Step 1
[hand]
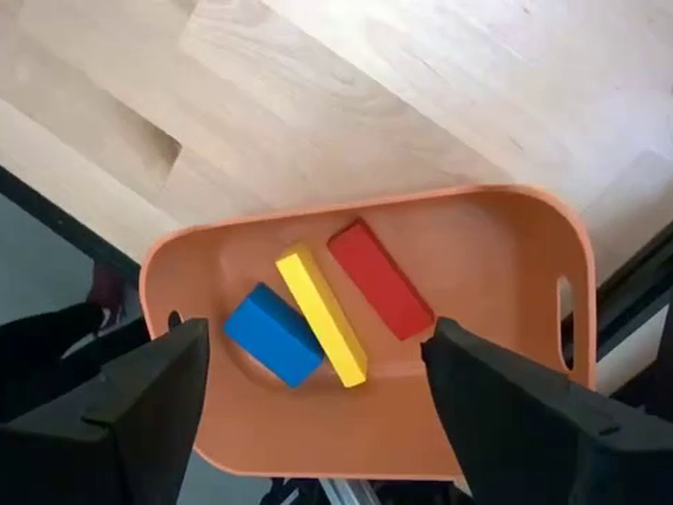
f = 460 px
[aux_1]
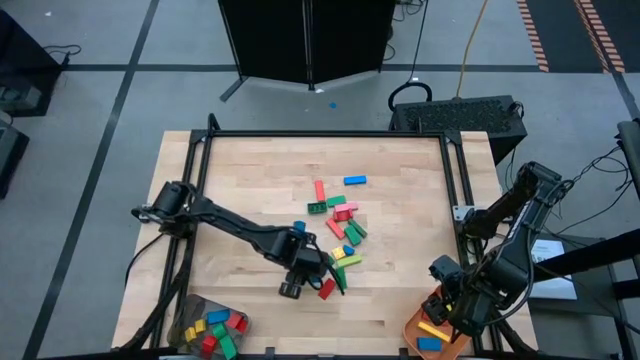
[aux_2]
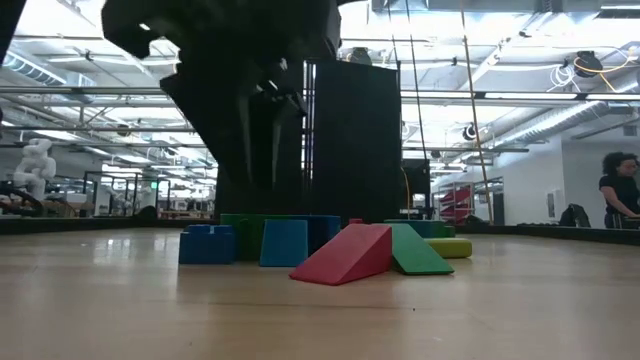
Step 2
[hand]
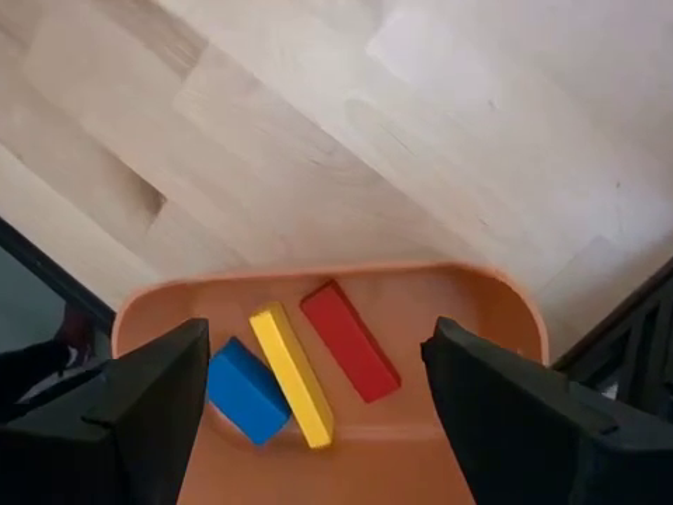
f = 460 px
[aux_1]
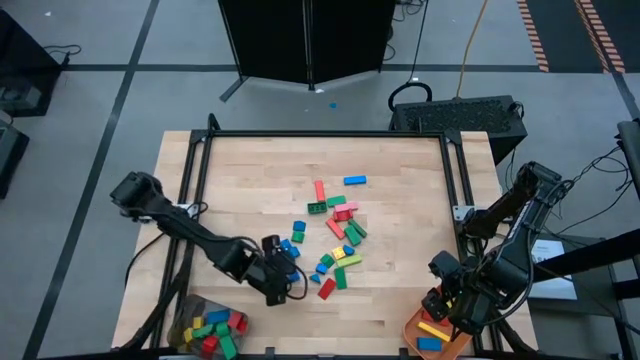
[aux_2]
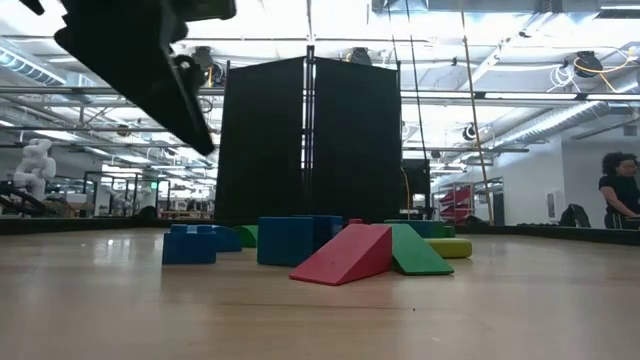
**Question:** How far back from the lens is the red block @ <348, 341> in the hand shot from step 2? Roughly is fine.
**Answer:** 28 centimeters.

